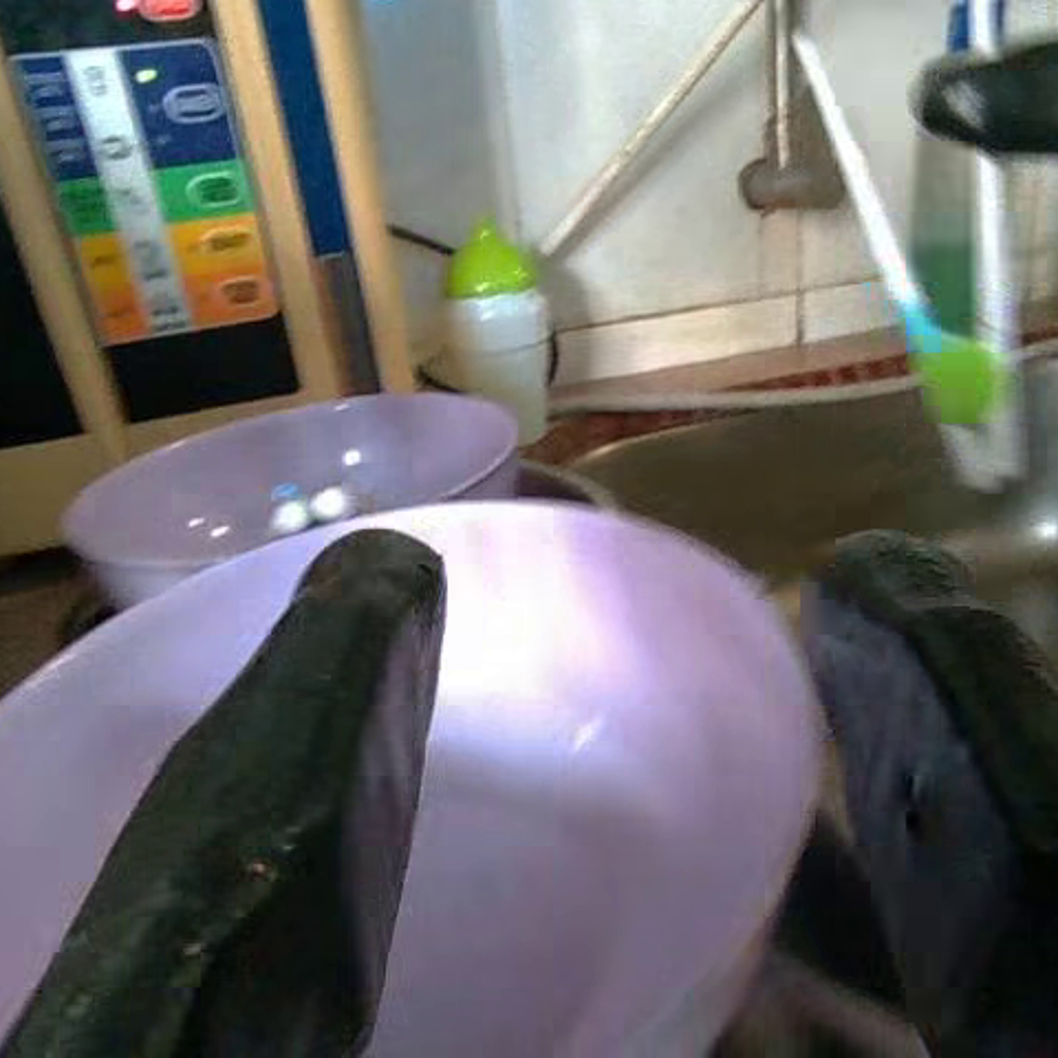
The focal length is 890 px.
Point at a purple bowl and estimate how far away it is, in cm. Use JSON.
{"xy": [192, 505], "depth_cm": 31.4}
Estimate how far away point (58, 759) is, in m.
0.165
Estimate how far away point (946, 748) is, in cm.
6.9
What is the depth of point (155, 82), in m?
0.317
